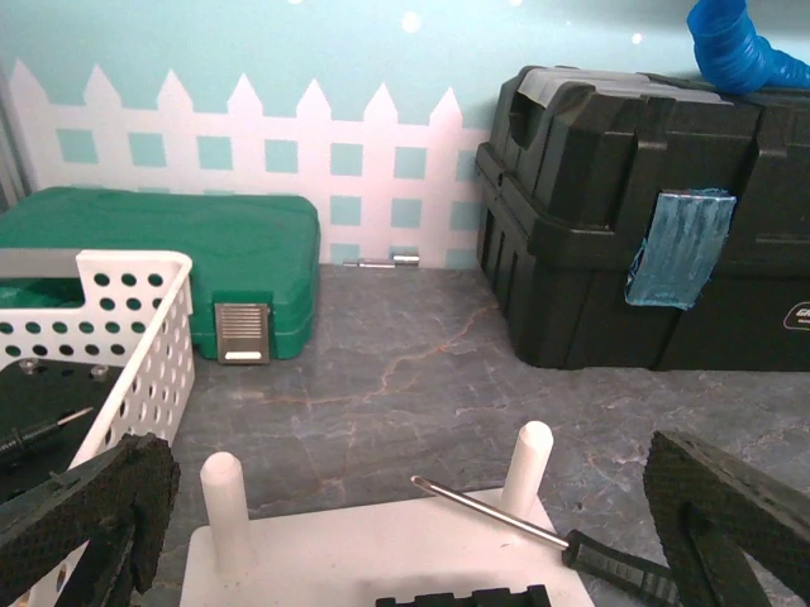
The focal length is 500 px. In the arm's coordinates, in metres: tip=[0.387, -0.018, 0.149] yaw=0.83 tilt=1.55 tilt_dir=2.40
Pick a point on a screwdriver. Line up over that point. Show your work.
Screwdriver: at (642, 578)
Where the gripper would land: below the image
Offset right in the image: about 0.107 m
Offset up in the image: about 0.072 m
Image right, in the arm's axes = (cos(yaw), sin(yaw)) = (cos(0.83), sin(0.83)) = (0.675, 0.738)
Image up, in the arm's axes = (-sin(yaw), cos(yaw)) = (-0.738, 0.675)
Move = offset right * image right + offset up * image up = 0.107 * (0.675, 0.738) + 0.072 * (-0.738, 0.675) = (0.019, 0.128) m
Goal = tip + move = (0.387, -0.018) + (0.019, 0.128) = (0.406, 0.110) m
Length of the move = sqrt(0.019^2 + 0.128^2) = 0.129 m
Already lined up (within 0.02 m)? 0.129 >= 0.02, so no
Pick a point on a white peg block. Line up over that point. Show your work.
White peg block: at (535, 441)
Where the gripper would land: below the image
Offset right in the image: about 0.054 m
Offset up in the image: about 0.093 m
Image right, in the arm's axes = (cos(yaw), sin(yaw)) = (cos(0.83), sin(0.83)) = (0.675, 0.738)
Image up, in the arm's axes = (-sin(yaw), cos(yaw)) = (-0.738, 0.675)
Move = offset right * image right + offset up * image up = 0.054 * (0.675, 0.738) + 0.093 * (-0.738, 0.675) = (-0.032, 0.103) m
Goal = tip + move = (0.387, -0.018) + (-0.032, 0.103) = (0.355, 0.085) m
Length of the move = sqrt((-0.032)^2 + 0.103^2) = 0.108 m
Already lined up (within 0.02 m)? 0.108 >= 0.02, so no
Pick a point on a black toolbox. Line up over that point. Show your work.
Black toolbox: at (580, 158)
Where the gripper would land: below the image
Offset right in the image: about 0.094 m
Offset up in the image: about 0.231 m
Image right, in the arm's axes = (cos(yaw), sin(yaw)) = (cos(0.83), sin(0.83)) = (0.675, 0.738)
Image up, in the arm's axes = (-sin(yaw), cos(yaw)) = (-0.738, 0.675)
Move = offset right * image right + offset up * image up = 0.094 * (0.675, 0.738) + 0.231 * (-0.738, 0.675) = (-0.107, 0.225) m
Goal = tip + move = (0.387, -0.018) + (-0.107, 0.225) = (0.280, 0.207) m
Length of the move = sqrt((-0.107)^2 + 0.225^2) = 0.249 m
Already lined up (within 0.02 m)? 0.249 >= 0.02, so no
